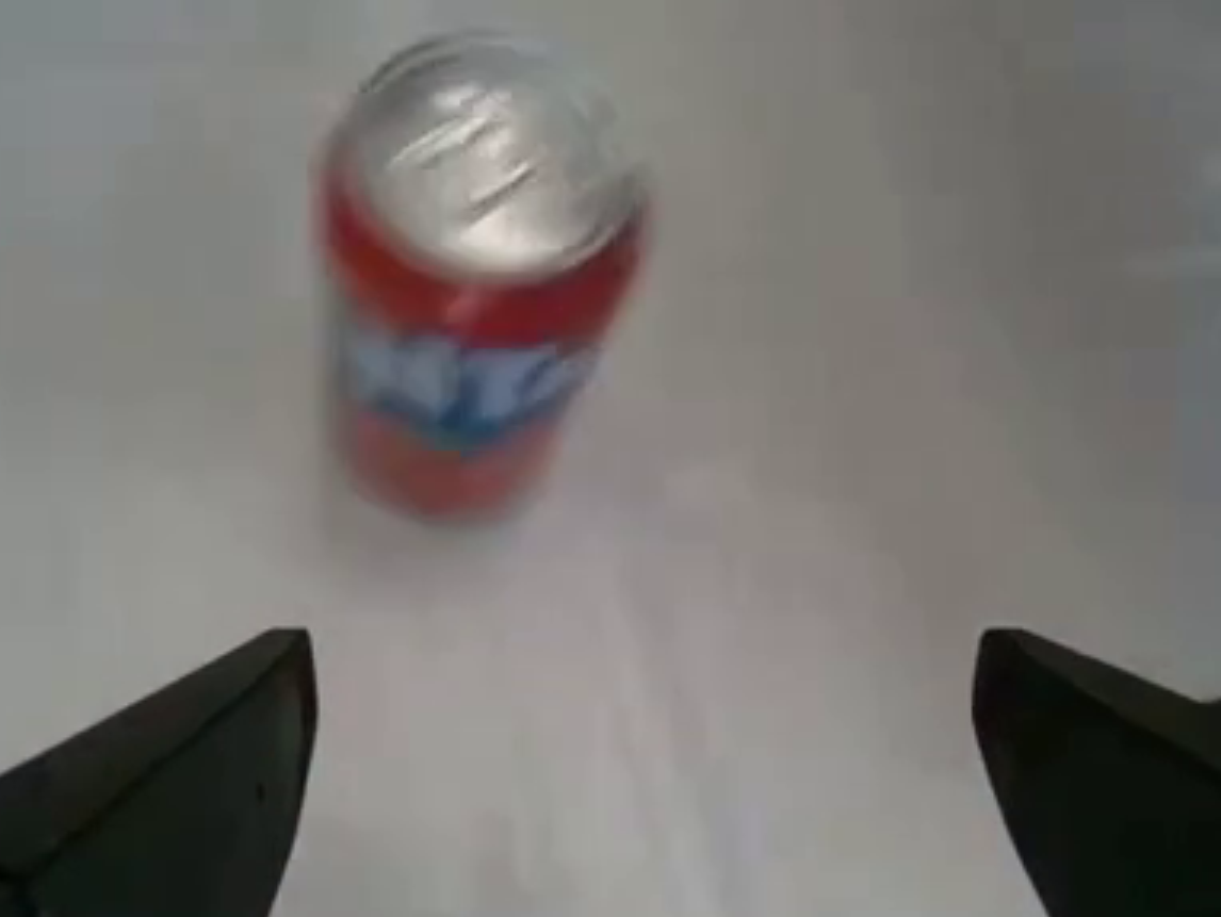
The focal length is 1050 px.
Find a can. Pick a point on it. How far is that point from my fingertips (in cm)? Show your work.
Where the fingertips would meet: at (673, 690), depth ~ 10.9 cm
Can: at (471, 269), depth ~ 18.4 cm
Ahead = object depth - fingertip depth = 18.4 - 10.9 = 7.5 cm
Right of the fingertips ~ -2.8 cm
Down from the fingertips ~ -6.1 cm
Straight-line distance = sqrt(ahead**2 + right**2 + down**2) = sqrt(7.5**2 + (-2.8)**2 + (-6.1)**2) = 10.1 cm
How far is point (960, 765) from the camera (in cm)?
29.9
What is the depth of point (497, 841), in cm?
26.8
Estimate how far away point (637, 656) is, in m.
0.29
